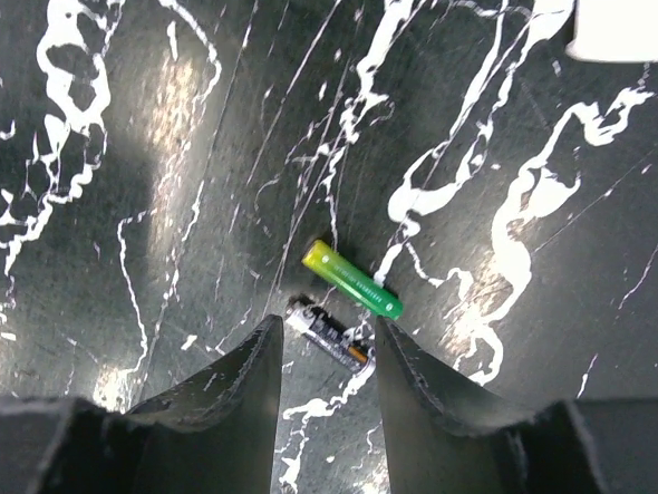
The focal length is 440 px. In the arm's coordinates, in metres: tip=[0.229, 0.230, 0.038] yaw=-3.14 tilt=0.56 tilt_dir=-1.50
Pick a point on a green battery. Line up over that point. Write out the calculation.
Green battery: pixel (320, 260)
Spot straight below the gripper: (334, 297)
Offset right in the image ~ -0.004 m
Offset up in the image ~ 0.018 m
Image right, in the arm's axes = (cos(yaw), sin(yaw)) = (cos(-3.14), sin(-3.14)) = (-1.000, -0.002)
Image up, in the arm's axes = (-sin(yaw), cos(yaw)) = (0.002, -1.000)
Move = offset right * image right + offset up * image up = -0.004 * (-1.000, -0.002) + 0.018 * (0.002, -1.000) = (0.004, -0.018) m
Target = tip + move = (0.229, 0.230) + (0.004, -0.018) = (0.233, 0.212) m
Distance to move = sqrt(0.004**2 + (-0.018)**2) = 0.018 m
Lined up to begin with (within 0.02 m)? 0.018 < 0.02, so yes
